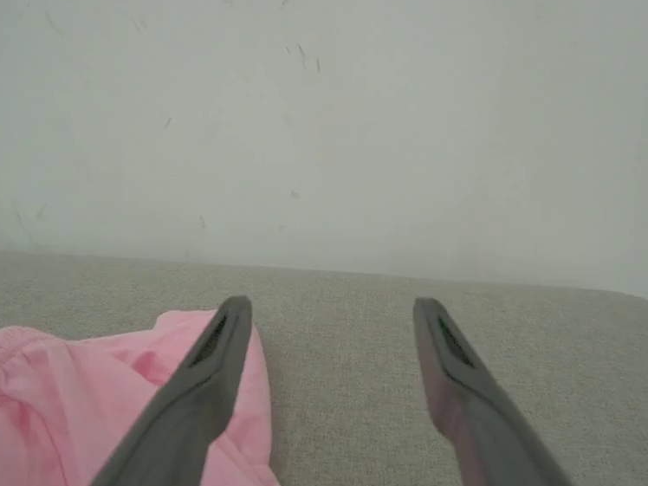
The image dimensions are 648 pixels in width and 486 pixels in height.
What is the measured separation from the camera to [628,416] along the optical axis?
0.28 meters

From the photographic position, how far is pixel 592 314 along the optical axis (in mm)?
408

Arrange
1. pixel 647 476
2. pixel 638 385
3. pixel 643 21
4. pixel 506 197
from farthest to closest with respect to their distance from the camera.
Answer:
pixel 506 197
pixel 643 21
pixel 638 385
pixel 647 476

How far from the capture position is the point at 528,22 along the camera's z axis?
0.43m

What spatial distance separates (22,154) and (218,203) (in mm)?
261

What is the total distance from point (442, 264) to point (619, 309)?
21.5 centimetres

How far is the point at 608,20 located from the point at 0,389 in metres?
0.58

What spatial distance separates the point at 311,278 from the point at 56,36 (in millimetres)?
394

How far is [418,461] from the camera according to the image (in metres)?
0.24

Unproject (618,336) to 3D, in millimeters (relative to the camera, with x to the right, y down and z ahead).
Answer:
(267, 85, 376)

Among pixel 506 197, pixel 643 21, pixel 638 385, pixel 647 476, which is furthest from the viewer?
pixel 506 197

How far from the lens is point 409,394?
287 millimetres

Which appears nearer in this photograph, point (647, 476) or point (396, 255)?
point (647, 476)

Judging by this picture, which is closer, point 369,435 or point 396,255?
point 369,435

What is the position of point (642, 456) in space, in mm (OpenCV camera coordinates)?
(196, 132, 250)

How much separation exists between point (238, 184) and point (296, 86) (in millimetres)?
144

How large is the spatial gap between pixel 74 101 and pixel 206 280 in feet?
0.95

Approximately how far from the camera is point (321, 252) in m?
0.59

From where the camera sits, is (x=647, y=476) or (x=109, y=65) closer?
(x=647, y=476)

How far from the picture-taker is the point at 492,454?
0.210 feet

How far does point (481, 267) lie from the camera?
1.902 ft

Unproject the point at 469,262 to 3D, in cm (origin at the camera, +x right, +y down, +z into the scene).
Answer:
(19.8, 2.6, 57.9)

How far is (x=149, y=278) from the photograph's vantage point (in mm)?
418
